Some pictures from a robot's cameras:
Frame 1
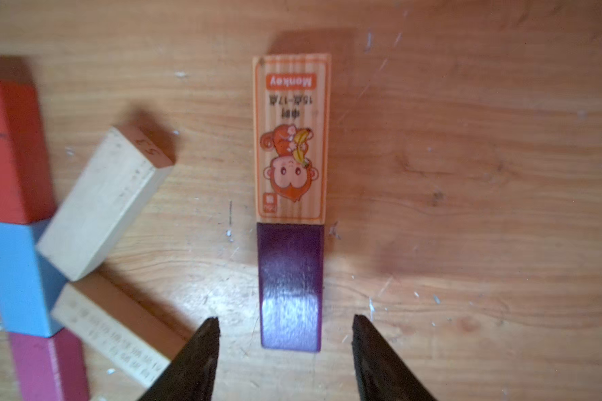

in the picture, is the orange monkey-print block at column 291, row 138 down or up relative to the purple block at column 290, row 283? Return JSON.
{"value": "up"}
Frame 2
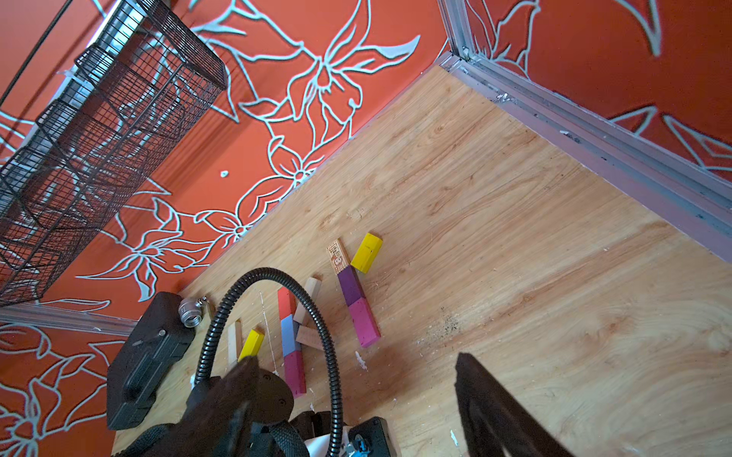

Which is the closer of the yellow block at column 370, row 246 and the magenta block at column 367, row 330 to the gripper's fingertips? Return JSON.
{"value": "magenta block"}
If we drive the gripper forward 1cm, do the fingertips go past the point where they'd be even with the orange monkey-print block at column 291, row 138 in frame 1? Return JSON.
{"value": false}
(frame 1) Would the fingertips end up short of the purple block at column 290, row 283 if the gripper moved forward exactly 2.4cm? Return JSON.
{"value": false}
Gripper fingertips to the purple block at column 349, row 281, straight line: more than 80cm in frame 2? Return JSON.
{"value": false}
